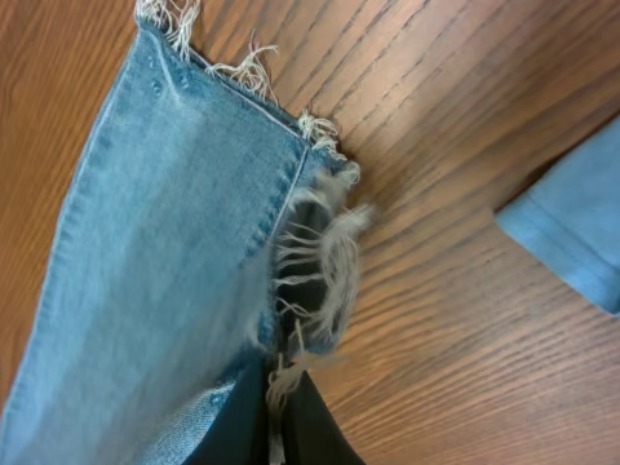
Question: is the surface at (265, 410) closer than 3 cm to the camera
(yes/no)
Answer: No

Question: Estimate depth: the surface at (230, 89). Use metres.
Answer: Roughly 0.186 m

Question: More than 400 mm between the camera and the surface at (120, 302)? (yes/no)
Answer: No

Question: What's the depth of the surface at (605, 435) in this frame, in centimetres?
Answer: Roughly 20.8 cm

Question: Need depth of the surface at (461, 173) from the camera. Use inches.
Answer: Roughly 7.0 in

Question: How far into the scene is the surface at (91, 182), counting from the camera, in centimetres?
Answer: Roughly 23.9 cm

